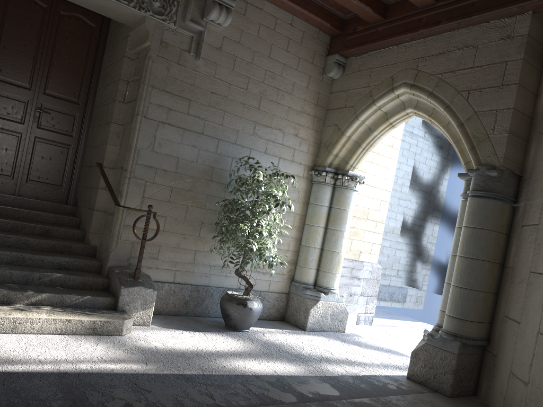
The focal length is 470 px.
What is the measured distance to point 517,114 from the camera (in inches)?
139

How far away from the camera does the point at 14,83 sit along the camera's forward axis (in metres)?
4.50

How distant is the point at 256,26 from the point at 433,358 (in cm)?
342

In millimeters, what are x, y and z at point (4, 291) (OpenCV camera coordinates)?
(-1845, 455, 3247)

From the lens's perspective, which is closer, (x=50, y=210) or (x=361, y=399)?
(x=361, y=399)

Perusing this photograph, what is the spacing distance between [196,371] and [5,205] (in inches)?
108

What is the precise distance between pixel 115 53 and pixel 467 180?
3442mm

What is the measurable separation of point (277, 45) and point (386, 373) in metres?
3.28

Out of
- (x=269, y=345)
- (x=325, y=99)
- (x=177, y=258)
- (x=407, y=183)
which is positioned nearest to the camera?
(x=269, y=345)

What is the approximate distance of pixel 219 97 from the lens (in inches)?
175

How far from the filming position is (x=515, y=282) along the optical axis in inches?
132

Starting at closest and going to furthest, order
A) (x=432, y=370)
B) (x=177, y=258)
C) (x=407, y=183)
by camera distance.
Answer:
(x=432, y=370) < (x=177, y=258) < (x=407, y=183)

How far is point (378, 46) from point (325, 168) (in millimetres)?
1309

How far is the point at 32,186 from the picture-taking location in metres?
4.68

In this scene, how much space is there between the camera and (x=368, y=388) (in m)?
3.35

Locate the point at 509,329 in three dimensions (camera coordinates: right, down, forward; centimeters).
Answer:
(167, 73, 329)

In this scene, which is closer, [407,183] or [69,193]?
[69,193]

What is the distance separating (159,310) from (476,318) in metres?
2.69

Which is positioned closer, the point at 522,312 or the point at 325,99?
the point at 522,312

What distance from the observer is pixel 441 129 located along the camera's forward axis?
4.19m

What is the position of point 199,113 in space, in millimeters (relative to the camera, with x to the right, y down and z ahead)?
(-664, -1033, 4342)

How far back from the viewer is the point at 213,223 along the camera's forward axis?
455cm

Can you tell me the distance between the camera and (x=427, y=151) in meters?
6.30
